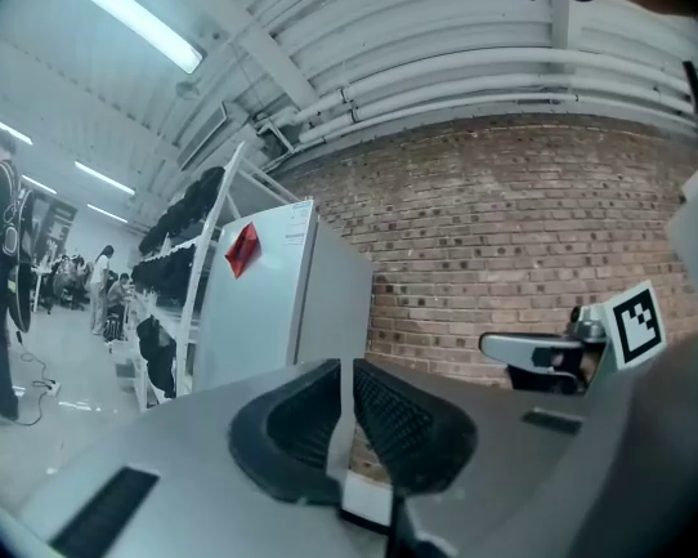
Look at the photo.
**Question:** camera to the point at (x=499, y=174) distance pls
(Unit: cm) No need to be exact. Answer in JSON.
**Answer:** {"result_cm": 81}

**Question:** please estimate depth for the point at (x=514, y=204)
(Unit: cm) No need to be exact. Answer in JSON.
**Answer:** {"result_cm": 76}

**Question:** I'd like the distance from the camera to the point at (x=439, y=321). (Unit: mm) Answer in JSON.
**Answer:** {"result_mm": 843}

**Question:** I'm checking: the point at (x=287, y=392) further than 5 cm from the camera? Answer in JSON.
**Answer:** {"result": true}

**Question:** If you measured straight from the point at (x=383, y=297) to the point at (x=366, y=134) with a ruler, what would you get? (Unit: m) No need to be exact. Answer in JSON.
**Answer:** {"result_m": 1.30}

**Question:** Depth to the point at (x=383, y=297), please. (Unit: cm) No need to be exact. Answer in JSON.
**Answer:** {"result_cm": 100}

